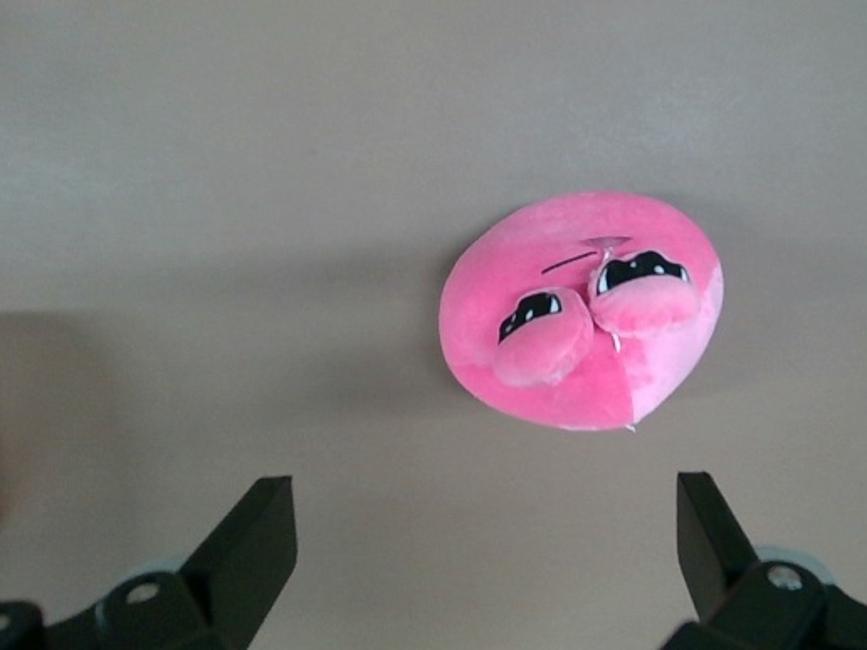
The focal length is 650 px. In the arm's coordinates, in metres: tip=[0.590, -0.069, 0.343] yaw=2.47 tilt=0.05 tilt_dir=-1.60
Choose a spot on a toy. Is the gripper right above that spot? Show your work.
Toy: at (580, 311)
Where the gripper would land: (515, 339)
Gap right in the image ≈ 0.033 m
Gap up in the image ≈ 0.013 m
Image right, in the arm's axes = (cos(yaw), sin(yaw)) = (cos(2.47), sin(2.47)) = (-0.783, 0.622)
Image up, in the arm's axes = (-sin(yaw), cos(yaw)) = (-0.622, -0.783)
Move = gap right · image right + gap up · image up = 0.033 · (-0.783, 0.622) + 0.013 · (-0.622, -0.783) = (-0.034, 0.010) m
New position = tip + move = (0.590, -0.069) + (-0.034, 0.010) = (0.556, -0.059) m
Distance to move = √((-0.034)² + 0.010²) = 0.035 m
Lined up (within 0.02 m)? 0.035 ≥ 0.02, so no
